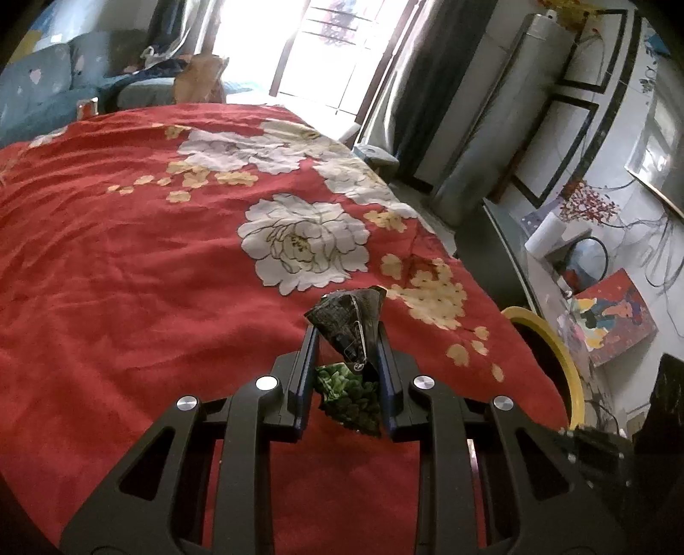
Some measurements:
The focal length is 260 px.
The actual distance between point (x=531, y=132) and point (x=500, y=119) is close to 12.3 inches.
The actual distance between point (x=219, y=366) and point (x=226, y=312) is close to 1.3 inches.
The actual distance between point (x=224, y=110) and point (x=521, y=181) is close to 70.1 inches.
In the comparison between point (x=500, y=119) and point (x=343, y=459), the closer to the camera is point (x=343, y=459).
